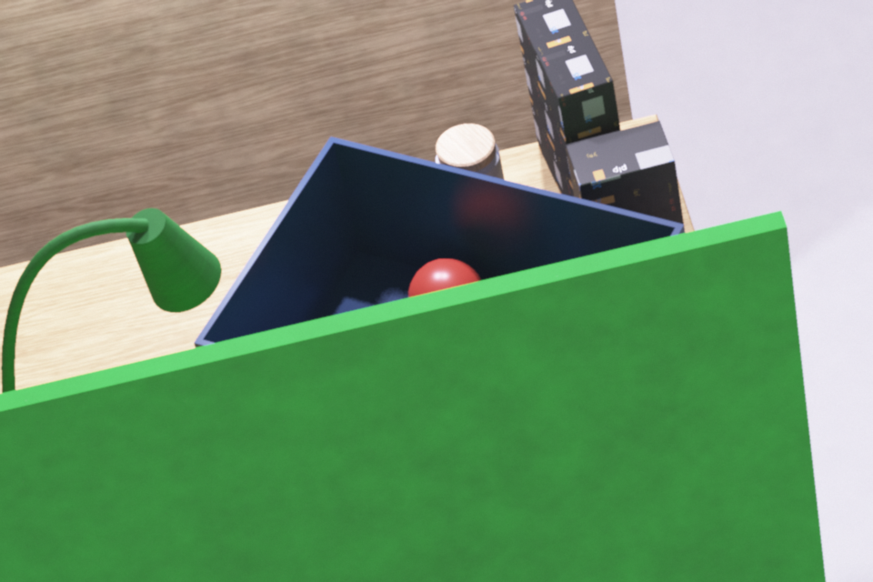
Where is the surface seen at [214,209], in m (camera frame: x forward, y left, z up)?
(4.366, 0.270, 0.099)

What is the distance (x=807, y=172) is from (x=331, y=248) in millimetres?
1270

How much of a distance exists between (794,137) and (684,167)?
157mm

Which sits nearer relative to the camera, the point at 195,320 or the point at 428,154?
the point at 195,320

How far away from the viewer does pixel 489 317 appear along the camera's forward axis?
3.056m

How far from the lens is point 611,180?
3633 millimetres

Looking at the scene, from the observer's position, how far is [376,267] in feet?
12.521

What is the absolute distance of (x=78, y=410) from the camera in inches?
119.96

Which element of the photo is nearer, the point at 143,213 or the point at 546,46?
the point at 143,213

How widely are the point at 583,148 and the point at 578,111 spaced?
3.9cm

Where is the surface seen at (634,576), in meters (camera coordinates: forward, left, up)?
(3.341, -0.184, -0.265)

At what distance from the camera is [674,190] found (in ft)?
12.017

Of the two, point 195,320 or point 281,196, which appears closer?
point 195,320

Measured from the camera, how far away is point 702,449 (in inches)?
127.13

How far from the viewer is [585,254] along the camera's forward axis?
3.660m

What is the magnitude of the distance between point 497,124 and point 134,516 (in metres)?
1.303

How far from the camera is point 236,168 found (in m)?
4.324

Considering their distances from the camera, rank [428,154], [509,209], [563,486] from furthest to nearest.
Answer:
[428,154]
[509,209]
[563,486]

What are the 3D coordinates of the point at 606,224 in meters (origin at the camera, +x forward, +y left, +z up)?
(3.608, -0.170, 0.067)

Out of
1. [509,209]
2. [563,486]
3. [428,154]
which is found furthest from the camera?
[428,154]

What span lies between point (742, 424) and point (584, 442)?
145 millimetres

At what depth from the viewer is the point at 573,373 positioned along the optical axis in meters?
3.125

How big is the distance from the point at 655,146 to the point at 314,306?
1.326 feet
